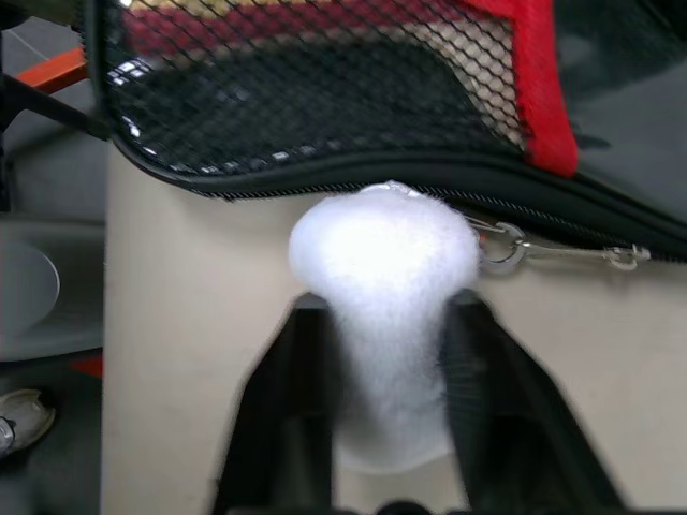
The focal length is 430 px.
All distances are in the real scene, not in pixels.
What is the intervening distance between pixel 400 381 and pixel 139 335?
0.294 ft

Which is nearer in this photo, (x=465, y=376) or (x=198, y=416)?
(x=465, y=376)

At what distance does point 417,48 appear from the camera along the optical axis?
0.113m

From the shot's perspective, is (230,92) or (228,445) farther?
(230,92)

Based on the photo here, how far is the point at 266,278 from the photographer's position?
13.1cm

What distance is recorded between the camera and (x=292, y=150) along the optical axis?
111 millimetres

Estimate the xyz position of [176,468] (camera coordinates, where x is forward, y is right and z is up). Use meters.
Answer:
(0.131, -0.050, -0.066)

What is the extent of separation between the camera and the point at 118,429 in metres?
0.132

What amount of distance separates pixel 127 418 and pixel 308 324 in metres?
0.092

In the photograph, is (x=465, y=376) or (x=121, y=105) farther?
(x=121, y=105)

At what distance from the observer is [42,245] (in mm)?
251

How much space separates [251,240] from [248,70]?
1.92 inches

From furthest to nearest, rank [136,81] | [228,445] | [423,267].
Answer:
[136,81] → [423,267] → [228,445]

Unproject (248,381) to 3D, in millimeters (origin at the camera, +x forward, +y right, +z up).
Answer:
(71, -15, -21)

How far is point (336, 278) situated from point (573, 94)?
8.9cm

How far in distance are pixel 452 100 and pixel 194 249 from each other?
0.287 feet

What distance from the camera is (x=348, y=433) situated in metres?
0.086

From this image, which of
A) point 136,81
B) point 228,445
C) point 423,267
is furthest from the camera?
point 136,81

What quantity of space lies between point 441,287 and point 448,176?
0.040 metres

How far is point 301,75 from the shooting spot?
4.45 inches

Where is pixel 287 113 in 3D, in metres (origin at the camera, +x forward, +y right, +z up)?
(0.112, -0.013, 0.038)

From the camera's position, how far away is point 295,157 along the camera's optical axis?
0.111 metres

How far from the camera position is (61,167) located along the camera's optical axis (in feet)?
2.890
